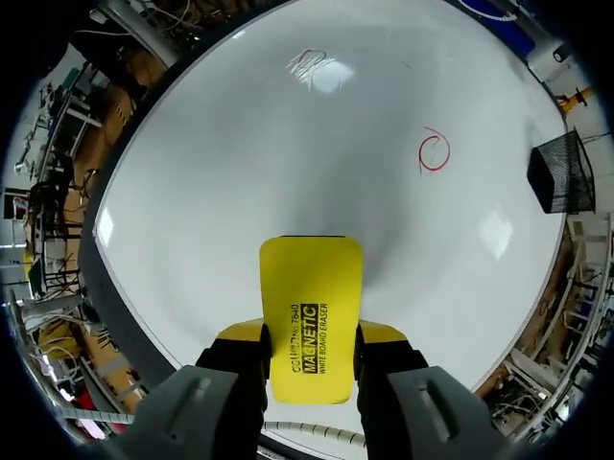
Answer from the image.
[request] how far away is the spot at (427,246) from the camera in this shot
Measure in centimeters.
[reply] 14.8
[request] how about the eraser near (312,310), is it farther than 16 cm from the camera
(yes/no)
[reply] no
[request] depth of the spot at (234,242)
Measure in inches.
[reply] 6.3
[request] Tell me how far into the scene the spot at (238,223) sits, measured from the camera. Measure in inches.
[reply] 6.3
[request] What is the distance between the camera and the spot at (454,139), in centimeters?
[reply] 14.4
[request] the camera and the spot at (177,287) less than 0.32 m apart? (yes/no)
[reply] yes
